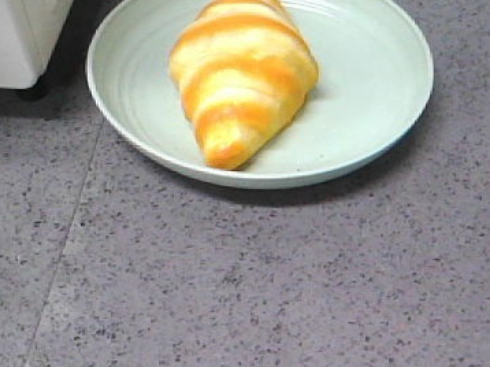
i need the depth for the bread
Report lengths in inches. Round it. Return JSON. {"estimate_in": 14}
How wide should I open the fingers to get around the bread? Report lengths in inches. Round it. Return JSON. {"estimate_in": 3}
